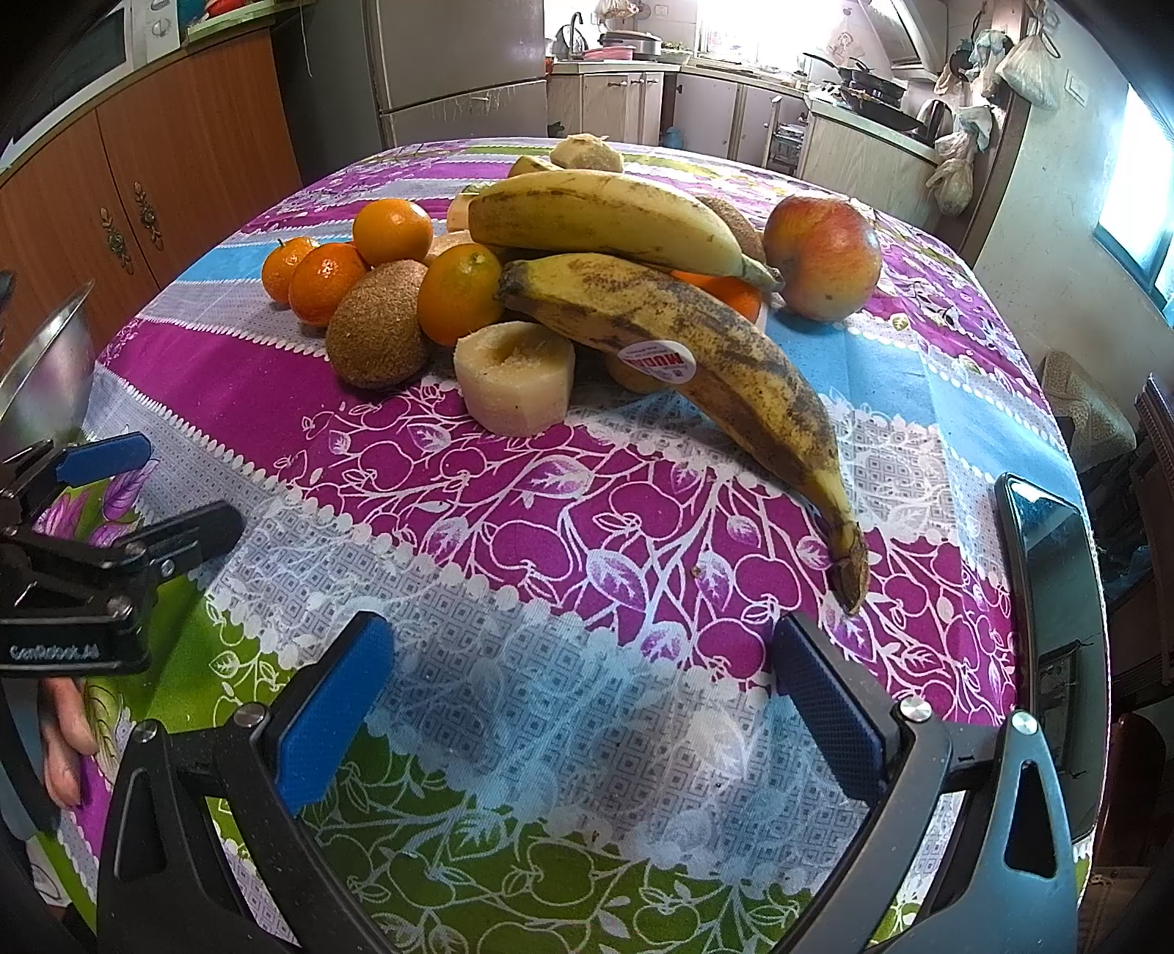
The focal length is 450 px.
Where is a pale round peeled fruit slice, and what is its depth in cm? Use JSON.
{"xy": [515, 369], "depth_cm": 13.5}
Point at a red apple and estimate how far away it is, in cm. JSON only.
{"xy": [825, 249], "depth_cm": 15.8}
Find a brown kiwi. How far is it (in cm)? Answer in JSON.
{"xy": [376, 346], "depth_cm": 14.6}
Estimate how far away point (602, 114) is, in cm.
132.8
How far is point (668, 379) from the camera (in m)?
0.131
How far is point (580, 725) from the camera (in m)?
0.099
